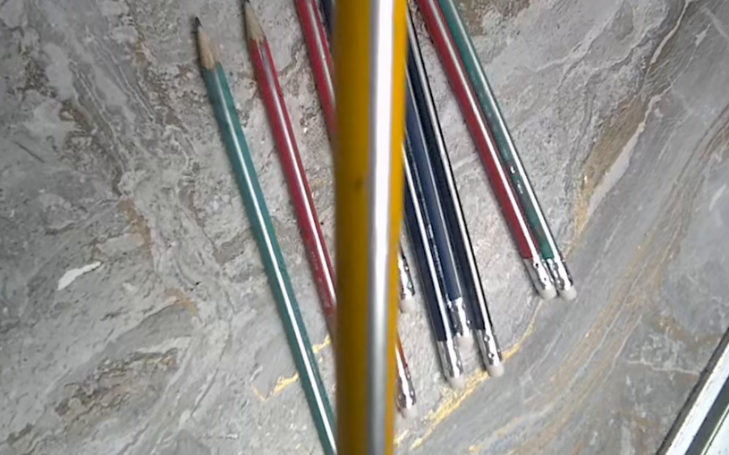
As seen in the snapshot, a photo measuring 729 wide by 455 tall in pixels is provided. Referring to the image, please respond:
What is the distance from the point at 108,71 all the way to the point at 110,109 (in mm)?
12

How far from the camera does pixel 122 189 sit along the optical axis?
0.21 m

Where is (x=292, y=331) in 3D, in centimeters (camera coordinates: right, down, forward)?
(-2.6, 3.5, 22.3)

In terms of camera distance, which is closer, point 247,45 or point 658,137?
point 247,45

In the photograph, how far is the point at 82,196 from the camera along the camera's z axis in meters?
0.20

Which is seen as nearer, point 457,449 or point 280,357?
point 280,357

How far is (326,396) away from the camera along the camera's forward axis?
22.9 centimetres

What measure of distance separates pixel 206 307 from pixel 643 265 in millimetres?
190

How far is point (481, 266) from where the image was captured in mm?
247

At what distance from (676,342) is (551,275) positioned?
0.08 meters

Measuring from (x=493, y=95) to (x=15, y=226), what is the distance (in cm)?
17.8

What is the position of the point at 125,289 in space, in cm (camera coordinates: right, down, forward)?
(-8.2, 1.9, 20.9)

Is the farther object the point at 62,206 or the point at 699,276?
the point at 699,276

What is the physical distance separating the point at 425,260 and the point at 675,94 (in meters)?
0.14

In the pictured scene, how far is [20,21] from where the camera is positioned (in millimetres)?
196

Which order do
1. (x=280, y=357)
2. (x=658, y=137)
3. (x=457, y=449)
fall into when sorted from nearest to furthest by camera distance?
(x=280, y=357) → (x=457, y=449) → (x=658, y=137)

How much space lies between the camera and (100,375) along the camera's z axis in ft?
0.68

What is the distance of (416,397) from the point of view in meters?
0.24

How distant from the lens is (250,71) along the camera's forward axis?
0.715 feet

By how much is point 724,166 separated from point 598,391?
11.7 centimetres

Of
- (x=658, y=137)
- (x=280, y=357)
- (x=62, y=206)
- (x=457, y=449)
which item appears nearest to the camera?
(x=62, y=206)

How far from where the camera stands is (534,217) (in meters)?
0.25

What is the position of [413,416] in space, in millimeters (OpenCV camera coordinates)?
(19, 68, 236)
